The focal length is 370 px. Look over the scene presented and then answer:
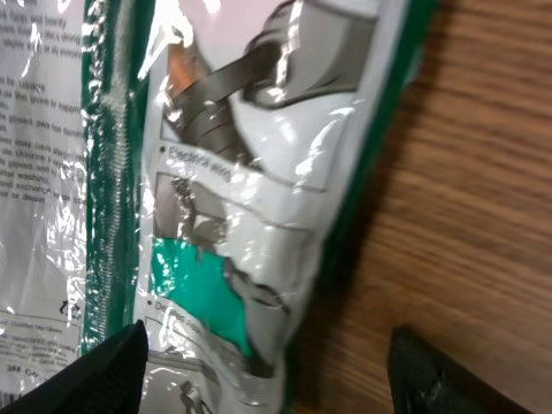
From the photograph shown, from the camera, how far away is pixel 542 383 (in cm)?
8.7

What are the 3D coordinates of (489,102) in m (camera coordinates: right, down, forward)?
(0.045, -0.022, 0.079)

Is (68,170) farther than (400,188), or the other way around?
(68,170)

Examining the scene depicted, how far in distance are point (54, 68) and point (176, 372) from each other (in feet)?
0.302

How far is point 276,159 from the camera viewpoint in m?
0.079

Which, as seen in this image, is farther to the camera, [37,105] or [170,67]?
[37,105]

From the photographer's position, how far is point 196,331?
0.319 ft

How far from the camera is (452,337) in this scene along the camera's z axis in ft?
0.301

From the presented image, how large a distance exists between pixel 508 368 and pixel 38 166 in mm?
140

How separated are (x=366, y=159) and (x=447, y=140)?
2.0cm

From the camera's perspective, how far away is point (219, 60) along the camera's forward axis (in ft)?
0.265

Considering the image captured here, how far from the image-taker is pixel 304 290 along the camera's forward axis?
0.280ft

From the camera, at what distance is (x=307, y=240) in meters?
0.082

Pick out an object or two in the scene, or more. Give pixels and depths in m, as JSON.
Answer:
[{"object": "packet", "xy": [191, 173], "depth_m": 0.089}]

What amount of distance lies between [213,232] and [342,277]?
36 mm

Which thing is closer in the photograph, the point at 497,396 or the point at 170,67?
the point at 497,396

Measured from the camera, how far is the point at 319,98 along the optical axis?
0.073 m

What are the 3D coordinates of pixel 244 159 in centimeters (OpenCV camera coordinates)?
(-0.7, -1.0, 8.2)
